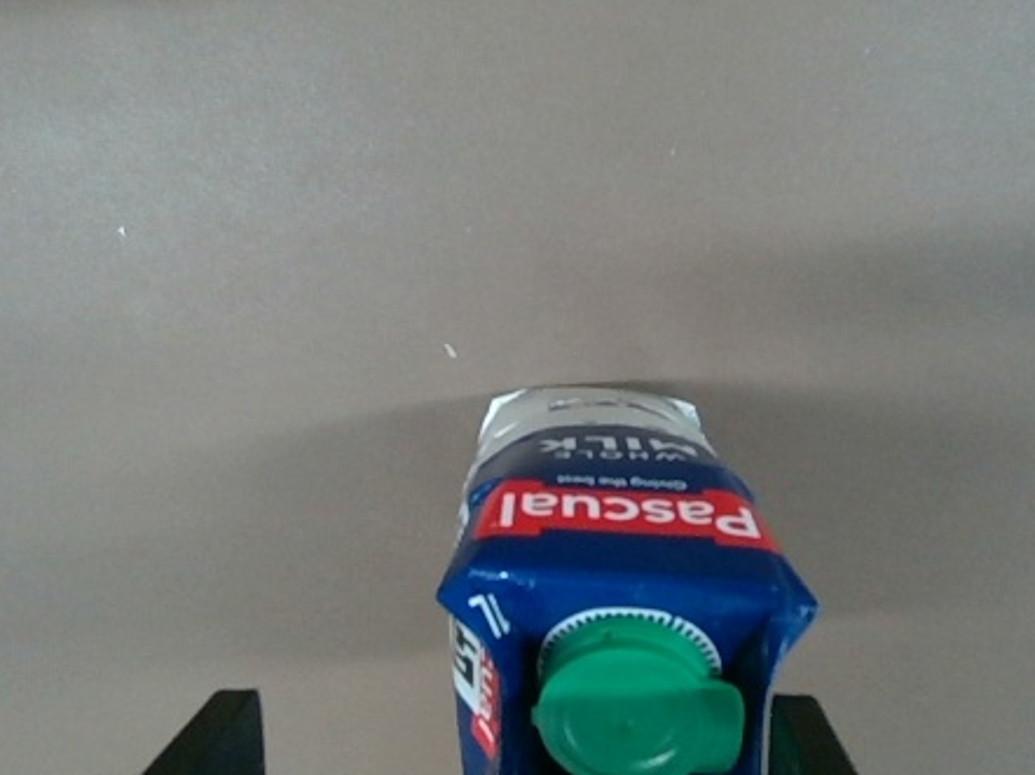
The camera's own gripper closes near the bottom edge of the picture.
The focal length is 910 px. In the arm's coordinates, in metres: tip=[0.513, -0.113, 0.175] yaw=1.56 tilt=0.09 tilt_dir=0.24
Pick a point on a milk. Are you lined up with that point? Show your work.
Milk: at (612, 705)
Where the gripper would land: (514, 751)
Offset right in the image ≈ 0.017 m
Offset up in the image ≈ 0.014 m
Image right, in the arm's axes = (cos(yaw), sin(yaw)) = (cos(1.56), sin(1.56)) = (0.011, 1.000)
Image up, in the arm's axes = (-sin(yaw), cos(yaw)) = (-1.000, 0.011)
Move = offset right × image right + offset up × image up = 0.017 × (0.011, 1.000) + 0.014 × (-1.000, 0.011) = (-0.014, 0.017) m
Target = tip + move = (0.513, -0.113) + (-0.014, 0.017) = (0.499, -0.096) m
Distance to move = √((-0.014)² + 0.017²) = 0.022 m
Lined up (within 0.02 m)? 0.022 ≥ 0.02, so no
